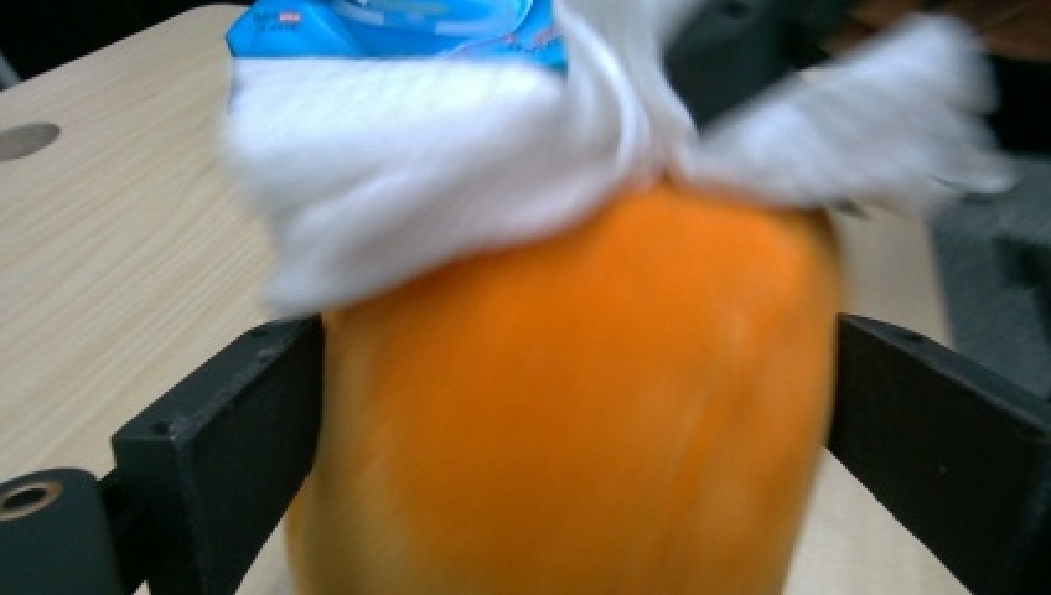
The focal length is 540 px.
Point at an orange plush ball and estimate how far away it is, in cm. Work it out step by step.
Position in the image: (578, 390)
Endpoints: (328, 389), (831, 389)
Apparent span = 831 - 328 = 503 px
Real span ≈ 7.6 cm
Distance from the camera = focal length * real span / apparent span = 540 * 7.6 / 503 = 8.2 cm
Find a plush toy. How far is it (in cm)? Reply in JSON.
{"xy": [558, 256], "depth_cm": 7.5}
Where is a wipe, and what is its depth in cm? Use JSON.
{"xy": [417, 159], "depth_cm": 6.9}
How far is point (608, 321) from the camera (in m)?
0.079
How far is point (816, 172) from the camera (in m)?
0.076
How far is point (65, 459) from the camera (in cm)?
18.3
